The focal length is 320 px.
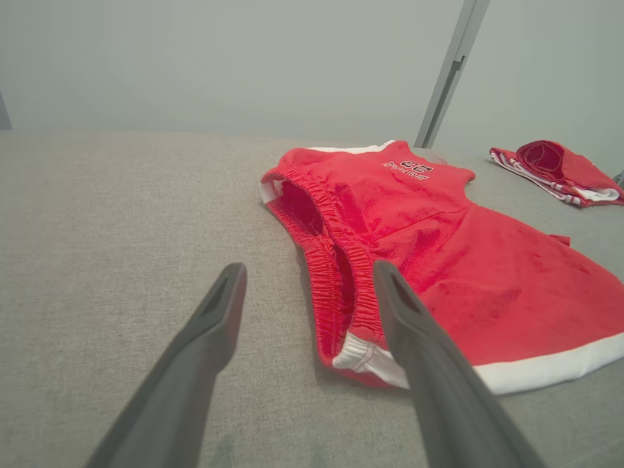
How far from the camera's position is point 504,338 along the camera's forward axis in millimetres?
222

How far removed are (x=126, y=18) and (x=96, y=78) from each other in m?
0.129

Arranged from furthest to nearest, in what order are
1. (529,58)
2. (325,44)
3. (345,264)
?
(529,58) → (325,44) → (345,264)

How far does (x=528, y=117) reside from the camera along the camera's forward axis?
0.970 meters

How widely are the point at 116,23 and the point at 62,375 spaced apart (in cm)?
67.6

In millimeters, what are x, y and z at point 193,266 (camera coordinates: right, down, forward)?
(-84, 24, 227)

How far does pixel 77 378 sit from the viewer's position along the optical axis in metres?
0.157

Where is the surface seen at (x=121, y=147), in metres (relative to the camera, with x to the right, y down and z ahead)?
(-0.218, -0.098, 0.367)

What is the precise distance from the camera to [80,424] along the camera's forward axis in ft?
0.466

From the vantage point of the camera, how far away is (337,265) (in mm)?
221

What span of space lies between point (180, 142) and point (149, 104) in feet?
1.201

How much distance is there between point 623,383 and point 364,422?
0.700 feet

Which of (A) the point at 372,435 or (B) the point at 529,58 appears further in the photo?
(B) the point at 529,58

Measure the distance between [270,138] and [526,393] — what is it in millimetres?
417

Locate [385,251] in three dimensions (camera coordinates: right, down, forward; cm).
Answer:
(5.0, 1.2, 21.5)

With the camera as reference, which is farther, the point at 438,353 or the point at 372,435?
the point at 372,435

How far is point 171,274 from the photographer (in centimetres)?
21.8

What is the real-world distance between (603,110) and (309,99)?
1.020 meters

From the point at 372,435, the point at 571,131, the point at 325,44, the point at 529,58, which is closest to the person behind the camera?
the point at 372,435

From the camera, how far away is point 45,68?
0.601m

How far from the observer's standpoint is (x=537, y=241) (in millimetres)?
298

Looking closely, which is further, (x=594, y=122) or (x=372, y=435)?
(x=594, y=122)

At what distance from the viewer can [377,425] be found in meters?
0.168
